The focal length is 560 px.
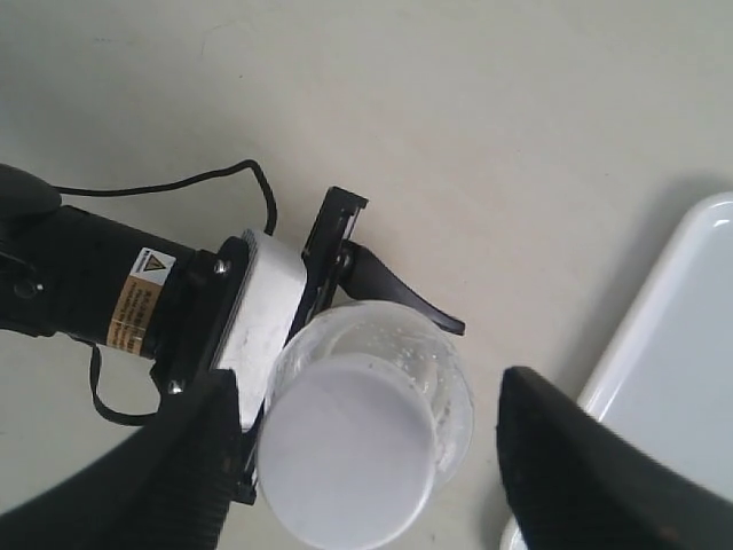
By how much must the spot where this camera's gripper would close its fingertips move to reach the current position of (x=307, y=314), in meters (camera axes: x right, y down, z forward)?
(-0.029, -0.005, 0.144)

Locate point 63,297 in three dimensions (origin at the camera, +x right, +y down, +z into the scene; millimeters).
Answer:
(-128, 19, 241)

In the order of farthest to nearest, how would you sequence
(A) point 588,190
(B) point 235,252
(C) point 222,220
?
(C) point 222,220
(A) point 588,190
(B) point 235,252

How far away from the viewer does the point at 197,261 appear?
0.25 meters

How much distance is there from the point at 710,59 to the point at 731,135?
0.153 feet

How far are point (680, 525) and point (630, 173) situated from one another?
0.30 metres

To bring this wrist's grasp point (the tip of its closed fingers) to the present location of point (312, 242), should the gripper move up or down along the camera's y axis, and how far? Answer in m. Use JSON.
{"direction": "up", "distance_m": 0.039}

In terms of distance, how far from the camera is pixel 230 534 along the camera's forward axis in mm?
355

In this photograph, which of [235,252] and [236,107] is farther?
[236,107]

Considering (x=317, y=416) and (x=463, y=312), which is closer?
(x=317, y=416)

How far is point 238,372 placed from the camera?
196 millimetres

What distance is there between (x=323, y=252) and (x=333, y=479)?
0.16 m

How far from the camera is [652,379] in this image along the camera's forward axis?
316mm

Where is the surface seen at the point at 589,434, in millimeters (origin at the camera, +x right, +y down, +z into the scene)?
(35, 28, 89)

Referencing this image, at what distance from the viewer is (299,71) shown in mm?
375

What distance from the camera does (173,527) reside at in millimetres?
84

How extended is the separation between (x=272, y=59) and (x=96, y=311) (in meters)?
0.21

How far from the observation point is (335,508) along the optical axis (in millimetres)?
117

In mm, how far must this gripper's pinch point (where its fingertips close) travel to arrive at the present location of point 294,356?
57

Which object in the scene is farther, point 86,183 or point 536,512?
point 86,183

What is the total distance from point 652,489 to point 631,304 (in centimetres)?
27.1

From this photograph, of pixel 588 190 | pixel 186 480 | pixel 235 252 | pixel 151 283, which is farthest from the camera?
pixel 588 190

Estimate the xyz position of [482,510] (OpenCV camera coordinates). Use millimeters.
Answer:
(68, 149, 329)

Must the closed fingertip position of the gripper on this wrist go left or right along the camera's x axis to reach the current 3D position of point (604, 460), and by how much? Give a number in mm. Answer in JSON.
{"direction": "right", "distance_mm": 33}

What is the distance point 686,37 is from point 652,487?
336mm

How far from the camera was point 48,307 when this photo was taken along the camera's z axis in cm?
24.2

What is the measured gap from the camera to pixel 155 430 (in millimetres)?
91
